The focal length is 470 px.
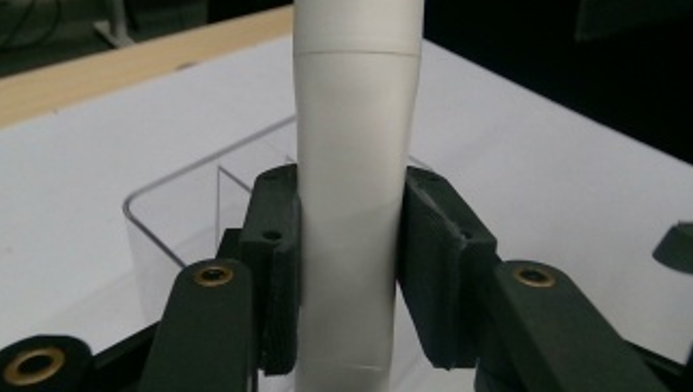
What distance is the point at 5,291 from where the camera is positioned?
22.7 centimetres

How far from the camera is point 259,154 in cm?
20.1

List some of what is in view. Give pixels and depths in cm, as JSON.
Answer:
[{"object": "tube", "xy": [356, 179], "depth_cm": 8.7}]

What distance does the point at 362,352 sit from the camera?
9.2 cm

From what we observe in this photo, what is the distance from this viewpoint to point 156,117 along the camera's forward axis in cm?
35.5

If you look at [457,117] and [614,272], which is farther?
[457,117]

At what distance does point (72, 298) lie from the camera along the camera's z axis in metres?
0.232

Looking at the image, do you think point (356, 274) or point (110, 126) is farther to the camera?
point (110, 126)

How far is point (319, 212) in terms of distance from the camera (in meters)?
0.091

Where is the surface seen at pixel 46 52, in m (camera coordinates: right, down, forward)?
(-1.010, -0.482, 1.507)

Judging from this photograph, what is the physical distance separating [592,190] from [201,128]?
1.065 feet

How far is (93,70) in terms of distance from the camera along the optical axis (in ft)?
1.393

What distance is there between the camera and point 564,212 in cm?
37.2

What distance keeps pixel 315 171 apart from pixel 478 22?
0.698m

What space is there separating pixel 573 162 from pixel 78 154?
40.4cm

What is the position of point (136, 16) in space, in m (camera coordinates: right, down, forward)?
(-0.850, -0.728, 1.843)

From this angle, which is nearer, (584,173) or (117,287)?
(117,287)

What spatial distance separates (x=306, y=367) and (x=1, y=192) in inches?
10.71
